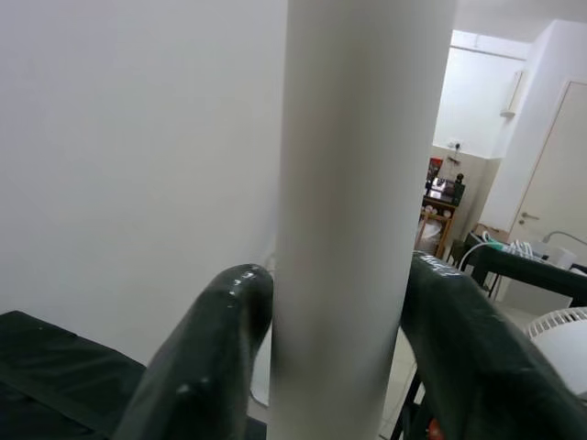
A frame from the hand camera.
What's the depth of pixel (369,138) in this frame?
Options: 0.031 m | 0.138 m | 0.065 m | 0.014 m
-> 0.065 m
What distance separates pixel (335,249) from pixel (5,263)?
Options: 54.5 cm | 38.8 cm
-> 54.5 cm
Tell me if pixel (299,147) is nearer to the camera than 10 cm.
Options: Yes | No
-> Yes
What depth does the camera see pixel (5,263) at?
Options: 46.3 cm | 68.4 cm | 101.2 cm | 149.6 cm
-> 46.3 cm
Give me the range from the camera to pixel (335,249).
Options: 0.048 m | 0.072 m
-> 0.072 m
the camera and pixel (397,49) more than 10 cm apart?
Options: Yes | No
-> No
